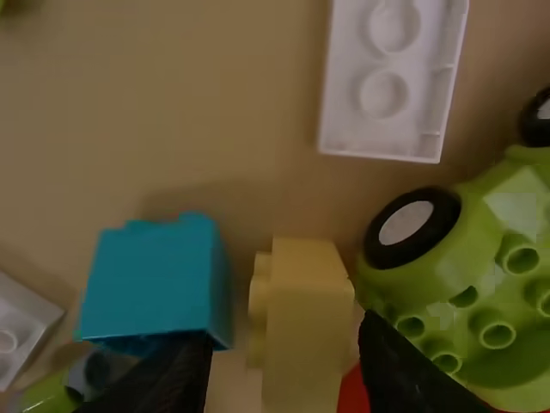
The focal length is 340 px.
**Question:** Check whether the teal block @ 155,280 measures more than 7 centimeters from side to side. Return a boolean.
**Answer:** false

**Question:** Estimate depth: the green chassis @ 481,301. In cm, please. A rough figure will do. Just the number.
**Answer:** 8

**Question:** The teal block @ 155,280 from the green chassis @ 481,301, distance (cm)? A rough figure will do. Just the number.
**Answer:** 8

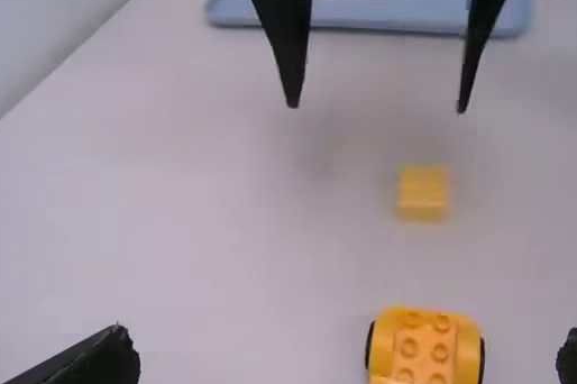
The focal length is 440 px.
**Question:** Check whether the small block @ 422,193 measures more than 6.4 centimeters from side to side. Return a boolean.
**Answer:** false

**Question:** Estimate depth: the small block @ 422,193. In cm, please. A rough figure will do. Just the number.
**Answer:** 30

